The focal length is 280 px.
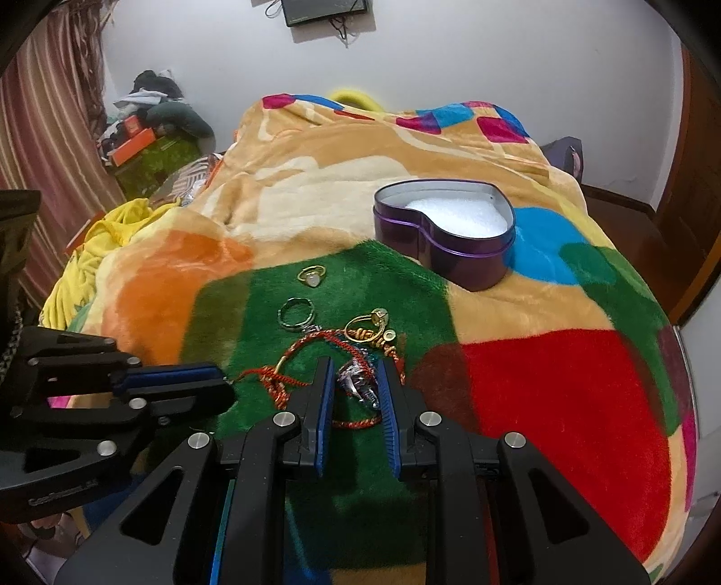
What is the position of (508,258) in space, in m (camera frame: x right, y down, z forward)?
(0.094, -0.024, 0.146)

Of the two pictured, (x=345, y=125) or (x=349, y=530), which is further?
(x=345, y=125)

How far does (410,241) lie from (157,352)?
6.62 inches

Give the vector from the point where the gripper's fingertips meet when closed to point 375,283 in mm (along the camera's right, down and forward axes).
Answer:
(13, -45, 34)

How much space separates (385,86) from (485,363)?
1.442 meters

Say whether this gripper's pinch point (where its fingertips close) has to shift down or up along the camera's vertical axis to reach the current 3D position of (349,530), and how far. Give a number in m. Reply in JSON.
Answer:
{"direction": "down", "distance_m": 0.049}

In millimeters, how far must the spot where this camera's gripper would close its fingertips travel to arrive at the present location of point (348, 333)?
22

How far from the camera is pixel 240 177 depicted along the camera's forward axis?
317 millimetres

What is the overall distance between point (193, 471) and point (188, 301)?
129 millimetres

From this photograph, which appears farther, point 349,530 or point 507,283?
point 507,283

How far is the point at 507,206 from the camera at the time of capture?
0.535 feet

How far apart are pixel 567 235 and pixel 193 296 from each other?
28.9 centimetres

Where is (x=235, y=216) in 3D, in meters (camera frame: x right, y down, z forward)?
(-0.121, -0.085, 0.265)

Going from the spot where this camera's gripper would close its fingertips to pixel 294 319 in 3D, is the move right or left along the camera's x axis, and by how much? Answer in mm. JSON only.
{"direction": "left", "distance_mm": 33}

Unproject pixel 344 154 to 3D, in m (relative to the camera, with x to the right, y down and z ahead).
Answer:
(-0.007, -0.173, 0.303)

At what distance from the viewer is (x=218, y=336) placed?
148 millimetres

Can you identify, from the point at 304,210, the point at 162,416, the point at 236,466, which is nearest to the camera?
the point at 236,466

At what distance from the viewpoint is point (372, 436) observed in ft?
0.335

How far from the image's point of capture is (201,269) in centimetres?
18.6

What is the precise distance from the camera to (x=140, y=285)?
152 mm

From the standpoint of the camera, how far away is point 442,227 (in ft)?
0.553

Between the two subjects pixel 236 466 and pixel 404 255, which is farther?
pixel 404 255

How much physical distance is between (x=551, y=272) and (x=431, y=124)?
625 millimetres

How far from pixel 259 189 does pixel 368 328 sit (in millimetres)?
235

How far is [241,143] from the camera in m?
0.568

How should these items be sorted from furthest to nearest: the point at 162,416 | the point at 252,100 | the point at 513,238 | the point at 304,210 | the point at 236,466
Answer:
the point at 252,100
the point at 304,210
the point at 513,238
the point at 162,416
the point at 236,466

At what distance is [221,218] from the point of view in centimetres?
25.5
